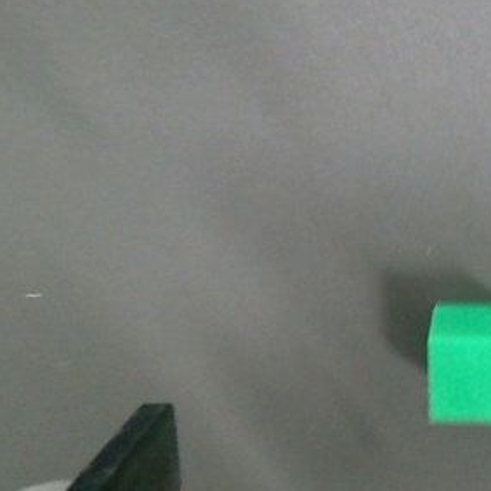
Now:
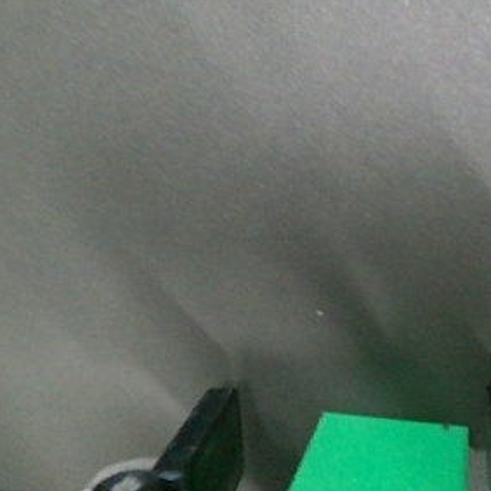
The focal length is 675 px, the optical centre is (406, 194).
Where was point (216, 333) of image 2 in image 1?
[380, 266]
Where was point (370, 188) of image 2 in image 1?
[458, 182]
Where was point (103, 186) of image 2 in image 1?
[317, 193]
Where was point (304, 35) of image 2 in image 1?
[420, 108]
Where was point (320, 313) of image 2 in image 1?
[435, 250]
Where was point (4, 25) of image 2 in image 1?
[262, 114]
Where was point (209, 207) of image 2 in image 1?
[374, 199]
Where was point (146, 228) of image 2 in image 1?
[341, 213]
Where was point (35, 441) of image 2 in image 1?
[282, 336]
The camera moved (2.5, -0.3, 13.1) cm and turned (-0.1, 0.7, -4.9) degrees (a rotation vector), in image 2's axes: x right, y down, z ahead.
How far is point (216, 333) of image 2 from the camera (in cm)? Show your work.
In image 1: (380, 266)
Lens distortion: small
With the camera's turn undone = (380, 266) rotated by (0.1, -0.7, 4.9) degrees = (366, 262)
Disparity in x = 366 − 216 = 150 px
Pixels from centre = 366 − 406 = -40 px
Depth = (focal length × move right − pixels from centre × move ahead) ÷ disparity = (675 × 2.5 − (-40) × 13.1) ÷ 150 = (1687.5 − (-524)) ÷ 150 = 2211.5 ÷ 150 = 14.7 cm
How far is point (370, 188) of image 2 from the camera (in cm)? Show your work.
In image 1: (458, 182)
Lens distortion: small
With the camera's turn undone = (458, 182) rotated by (0.1, -0.7, 4.9) degrees = (451, 185)
Disparity in x = 451 − 370 = 81 px
Pixels from centre = 451 − 406 = 45 px
Depth = (focal length × move right − pixels from centre × move ahead) ÷ disparity = (675 × 2.5 − 45 × 13.1) ÷ 81 = (1687.5 − 589.5) ÷ 81 = 1098 ÷ 81 = 13.6 cm
